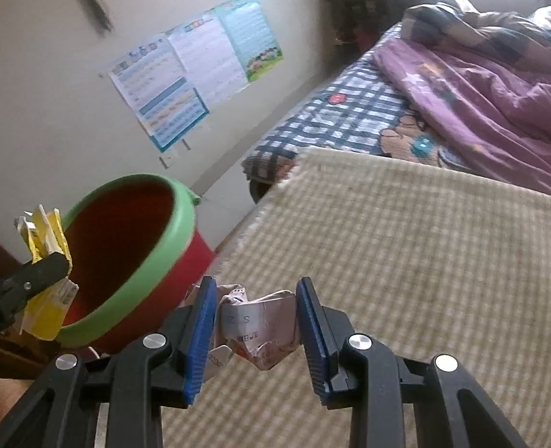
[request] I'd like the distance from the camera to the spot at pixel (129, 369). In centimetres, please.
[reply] 6.0 cm.
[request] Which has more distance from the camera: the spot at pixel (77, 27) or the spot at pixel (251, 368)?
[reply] The spot at pixel (77, 27).
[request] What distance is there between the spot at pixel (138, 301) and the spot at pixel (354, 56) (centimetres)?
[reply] 287.6 cm.
